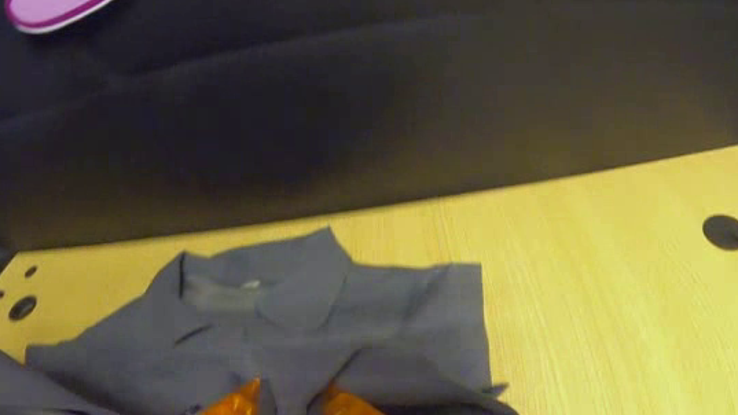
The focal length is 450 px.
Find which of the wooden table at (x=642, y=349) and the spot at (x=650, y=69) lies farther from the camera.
The spot at (x=650, y=69).

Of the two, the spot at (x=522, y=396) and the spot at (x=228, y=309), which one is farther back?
The spot at (x=228, y=309).

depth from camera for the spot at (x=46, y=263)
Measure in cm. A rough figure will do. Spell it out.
Fifty centimetres.

